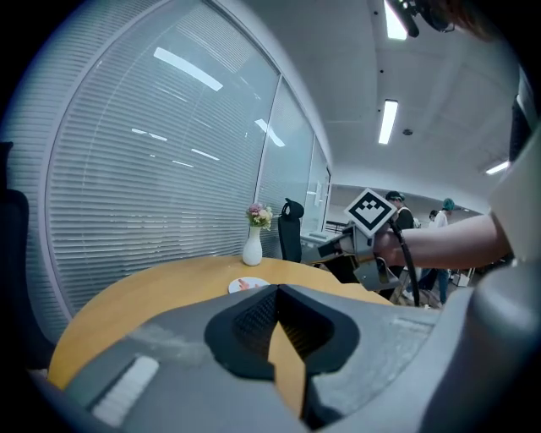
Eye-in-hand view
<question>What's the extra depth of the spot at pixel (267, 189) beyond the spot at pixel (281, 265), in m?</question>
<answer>0.37</answer>
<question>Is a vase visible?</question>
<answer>Yes.</answer>
